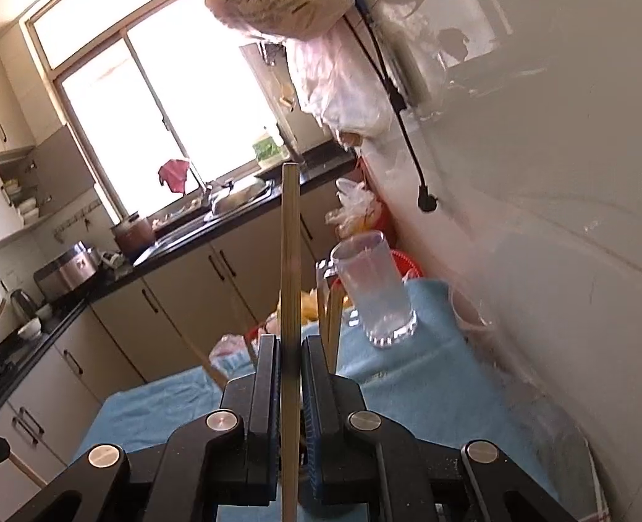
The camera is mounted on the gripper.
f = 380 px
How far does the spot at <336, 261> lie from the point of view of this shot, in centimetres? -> 51.9 centimetres
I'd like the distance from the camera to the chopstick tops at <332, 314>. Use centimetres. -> 30.2 centimetres
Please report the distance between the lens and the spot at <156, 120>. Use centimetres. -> 193.5 centimetres
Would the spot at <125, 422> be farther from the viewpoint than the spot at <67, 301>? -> nope
